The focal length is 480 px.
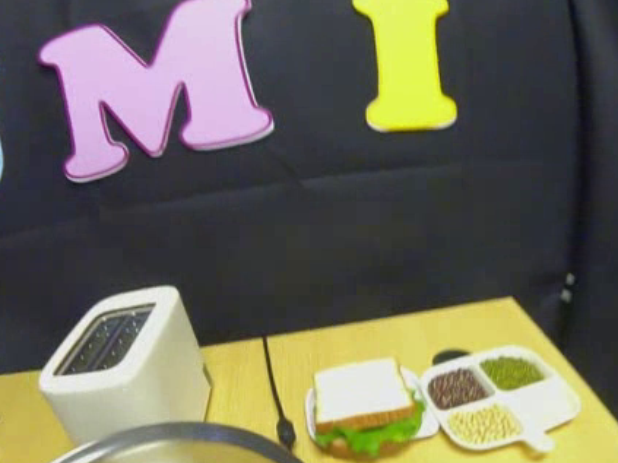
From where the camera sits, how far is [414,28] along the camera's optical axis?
2.249 ft

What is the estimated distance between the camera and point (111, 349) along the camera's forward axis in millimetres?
431

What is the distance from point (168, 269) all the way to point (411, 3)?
64.2 centimetres

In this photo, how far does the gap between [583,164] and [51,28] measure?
973 millimetres

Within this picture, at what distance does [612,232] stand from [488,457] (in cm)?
59.9

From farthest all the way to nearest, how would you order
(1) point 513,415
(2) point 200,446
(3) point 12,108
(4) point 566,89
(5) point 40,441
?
(4) point 566,89
(3) point 12,108
(5) point 40,441
(1) point 513,415
(2) point 200,446

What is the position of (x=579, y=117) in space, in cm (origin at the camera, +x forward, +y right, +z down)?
(76.3, 49.8, -27.1)

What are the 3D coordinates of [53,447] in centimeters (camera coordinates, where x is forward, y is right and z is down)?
(48.6, -34.5, 29.9)

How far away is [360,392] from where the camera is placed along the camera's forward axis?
453mm

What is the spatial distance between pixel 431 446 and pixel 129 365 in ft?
0.997

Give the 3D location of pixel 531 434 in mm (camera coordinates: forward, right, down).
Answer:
(362, 208, 206)

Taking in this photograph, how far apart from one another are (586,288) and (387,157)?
1.660 feet

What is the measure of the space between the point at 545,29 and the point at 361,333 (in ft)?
2.274

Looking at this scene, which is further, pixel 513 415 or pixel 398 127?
pixel 398 127

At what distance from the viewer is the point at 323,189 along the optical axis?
758mm

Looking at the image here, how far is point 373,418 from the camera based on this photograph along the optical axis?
0.407 metres

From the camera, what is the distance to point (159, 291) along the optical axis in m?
0.556

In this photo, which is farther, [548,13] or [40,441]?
[548,13]

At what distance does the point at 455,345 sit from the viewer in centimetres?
56.9

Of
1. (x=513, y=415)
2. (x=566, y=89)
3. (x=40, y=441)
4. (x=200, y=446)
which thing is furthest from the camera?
(x=566, y=89)

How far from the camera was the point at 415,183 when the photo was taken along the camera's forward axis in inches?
30.43

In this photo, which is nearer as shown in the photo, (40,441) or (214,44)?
(40,441)

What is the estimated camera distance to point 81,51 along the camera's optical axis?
0.628 m
